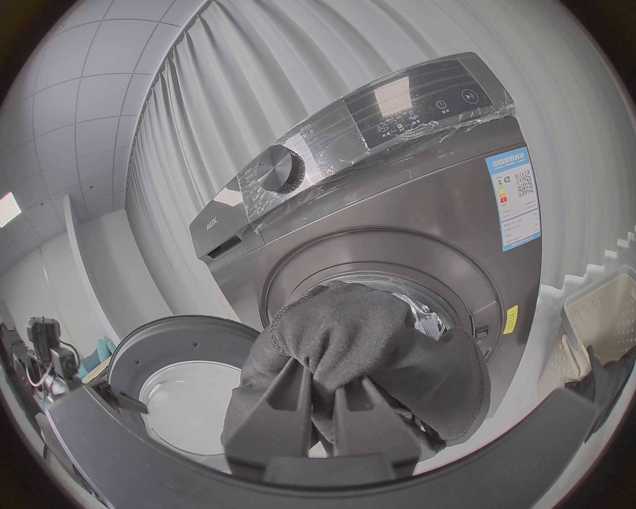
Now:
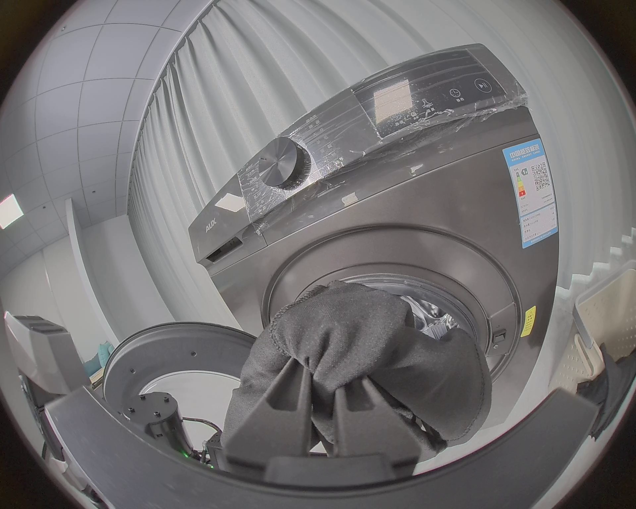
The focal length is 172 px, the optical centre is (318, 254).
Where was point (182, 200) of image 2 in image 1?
[180, 195]
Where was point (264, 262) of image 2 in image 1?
[262, 259]
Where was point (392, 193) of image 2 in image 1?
[378, 198]
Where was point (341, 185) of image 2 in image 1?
[333, 190]
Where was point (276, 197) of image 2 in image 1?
[273, 200]
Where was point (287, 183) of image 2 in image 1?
[283, 187]
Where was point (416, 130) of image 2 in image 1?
[401, 141]
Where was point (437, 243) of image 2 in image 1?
[419, 245]
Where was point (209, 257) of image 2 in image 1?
[209, 254]
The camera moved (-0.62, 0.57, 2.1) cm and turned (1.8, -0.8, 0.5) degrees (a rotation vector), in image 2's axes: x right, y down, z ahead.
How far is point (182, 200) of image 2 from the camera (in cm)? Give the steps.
Match in image 1: (180, 195)
Lens distortion: too large to triangulate
Depth by eye ≈ 115.0 cm
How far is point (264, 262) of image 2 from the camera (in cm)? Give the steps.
Match in image 1: (262, 259)
Lens distortion: small
Without the rotation = (262, 259) rotated by (-1.8, 0.8, -0.5) degrees = (265, 265)
Parallax in y = 265 − 262 = 3 px, too small to triangulate
Depth by eye ≈ 26.2 cm
